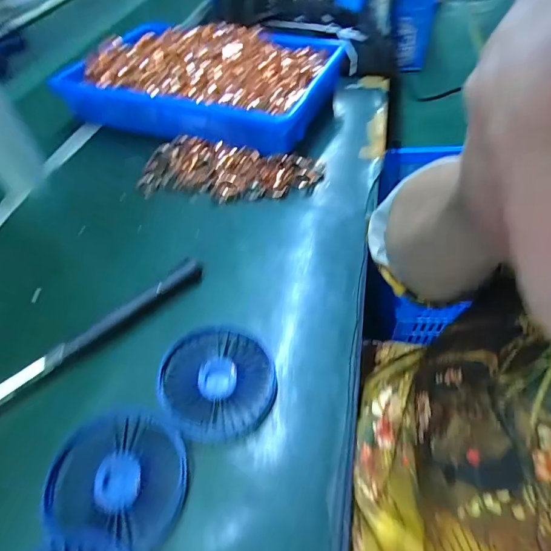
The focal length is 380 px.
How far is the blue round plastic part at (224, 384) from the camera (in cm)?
29.4
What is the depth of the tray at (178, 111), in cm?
54.4
